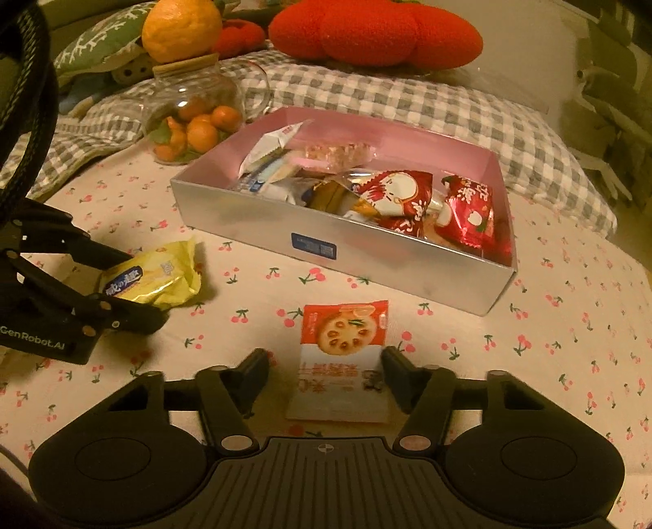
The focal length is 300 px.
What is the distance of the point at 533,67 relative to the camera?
1243 millimetres

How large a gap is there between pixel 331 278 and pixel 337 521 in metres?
0.171

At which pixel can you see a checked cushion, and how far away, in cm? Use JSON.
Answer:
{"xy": [408, 101], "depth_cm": 32.3}

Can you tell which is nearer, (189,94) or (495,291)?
(495,291)

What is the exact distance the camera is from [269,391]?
150 millimetres

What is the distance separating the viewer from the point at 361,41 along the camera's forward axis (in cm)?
30.0

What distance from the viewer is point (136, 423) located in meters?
0.055

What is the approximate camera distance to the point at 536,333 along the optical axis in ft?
0.579

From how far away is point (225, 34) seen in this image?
19.63 inches

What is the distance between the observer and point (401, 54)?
318mm

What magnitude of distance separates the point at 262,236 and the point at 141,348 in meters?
0.112

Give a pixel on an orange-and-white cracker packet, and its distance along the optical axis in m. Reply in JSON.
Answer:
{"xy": [342, 358], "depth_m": 0.155}

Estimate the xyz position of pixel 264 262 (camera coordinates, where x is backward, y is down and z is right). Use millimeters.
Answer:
(-212, -13, -44)

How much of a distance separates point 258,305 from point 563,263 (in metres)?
0.277

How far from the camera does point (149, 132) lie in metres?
0.296

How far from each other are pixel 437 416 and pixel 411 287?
0.431 feet

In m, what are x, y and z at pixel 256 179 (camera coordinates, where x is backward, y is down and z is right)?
(-0.241, -0.086, -0.059)

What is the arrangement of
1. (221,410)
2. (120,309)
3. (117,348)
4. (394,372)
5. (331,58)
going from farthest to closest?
(331,58) → (117,348) → (120,309) → (394,372) → (221,410)
